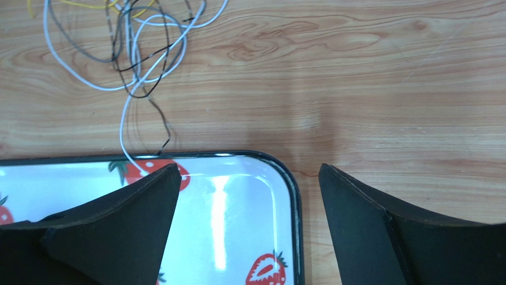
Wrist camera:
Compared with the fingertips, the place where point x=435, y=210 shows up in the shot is lower.
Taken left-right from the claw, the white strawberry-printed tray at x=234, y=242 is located 13 mm left.
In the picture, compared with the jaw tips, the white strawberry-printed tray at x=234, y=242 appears lower.
